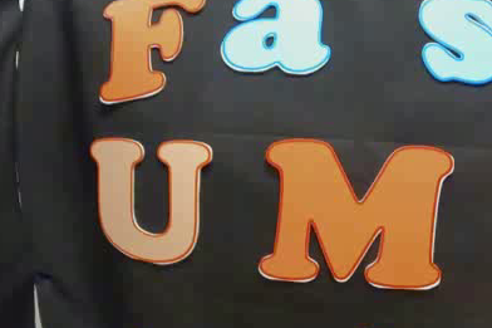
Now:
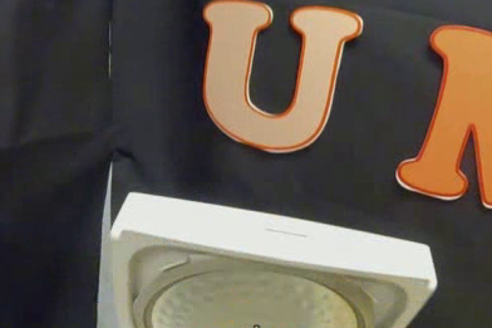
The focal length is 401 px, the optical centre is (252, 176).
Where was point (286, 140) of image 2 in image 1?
[170, 253]
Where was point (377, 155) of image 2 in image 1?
[243, 254]
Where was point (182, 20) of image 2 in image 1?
[75, 154]
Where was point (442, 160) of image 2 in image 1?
[293, 251]
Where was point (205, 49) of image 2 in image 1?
[95, 184]
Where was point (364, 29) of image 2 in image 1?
[214, 156]
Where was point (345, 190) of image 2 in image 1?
[227, 285]
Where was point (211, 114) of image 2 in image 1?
[108, 238]
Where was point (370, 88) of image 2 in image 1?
[227, 202]
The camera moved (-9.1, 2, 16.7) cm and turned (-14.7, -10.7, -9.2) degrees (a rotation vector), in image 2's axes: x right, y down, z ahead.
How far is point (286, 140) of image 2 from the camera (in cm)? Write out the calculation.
Match in image 1: (170, 253)
Lens distortion: too large to triangulate
Depth ~ 73.9 cm
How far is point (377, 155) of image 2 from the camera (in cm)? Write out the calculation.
Match in image 1: (243, 254)
Lens distortion: too large to triangulate
Depth ~ 65.1 cm
